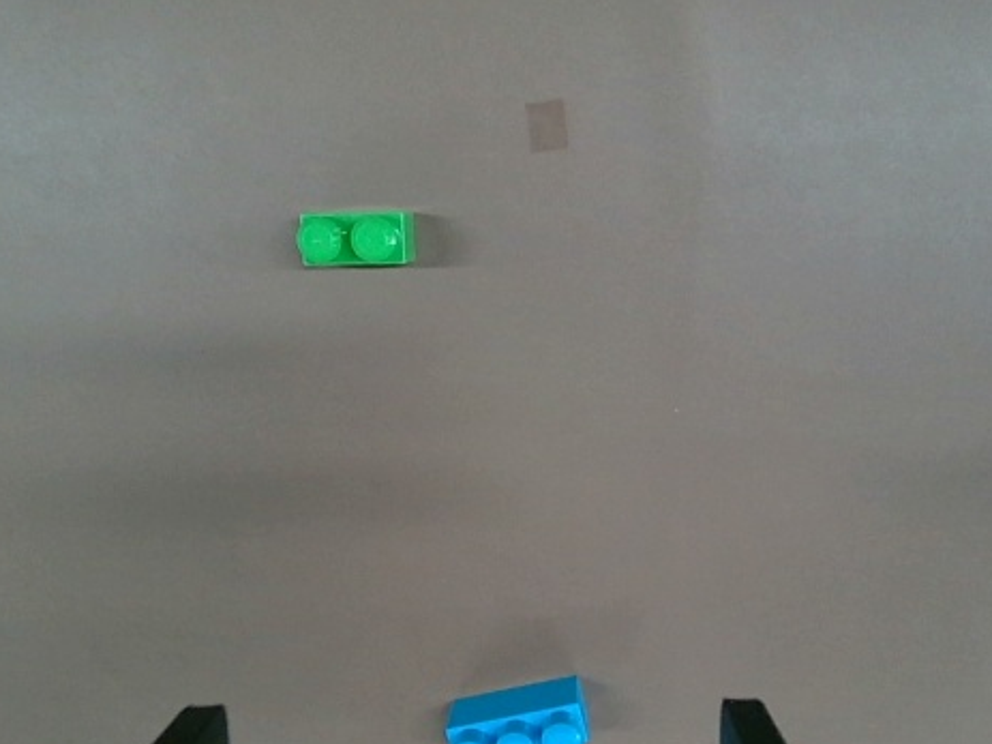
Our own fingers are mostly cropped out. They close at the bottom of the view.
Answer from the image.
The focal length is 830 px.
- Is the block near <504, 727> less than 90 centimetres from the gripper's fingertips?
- yep
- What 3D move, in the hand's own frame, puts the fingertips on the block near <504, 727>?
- 0.9 centimetres left, 19.4 centimetres down and 38.6 centimetres forward
